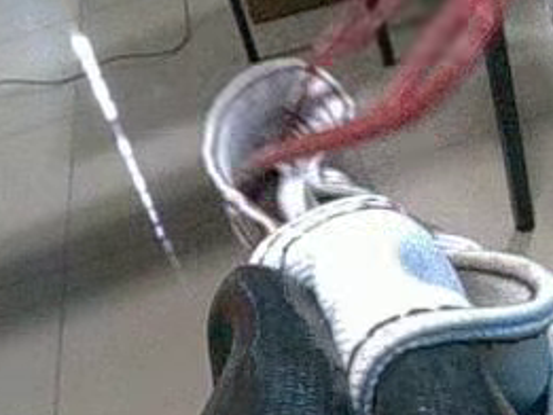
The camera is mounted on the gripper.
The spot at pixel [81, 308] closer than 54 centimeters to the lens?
nope

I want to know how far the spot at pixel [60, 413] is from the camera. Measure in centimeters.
The depth is 120.0 centimeters.

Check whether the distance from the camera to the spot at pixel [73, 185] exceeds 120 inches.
nope

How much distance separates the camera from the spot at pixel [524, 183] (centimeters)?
It's 118.1 centimeters away.

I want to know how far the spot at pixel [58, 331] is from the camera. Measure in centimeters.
It's about 131.9 centimeters away.

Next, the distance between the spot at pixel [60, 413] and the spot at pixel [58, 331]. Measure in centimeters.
My estimate is 15.9 centimeters.

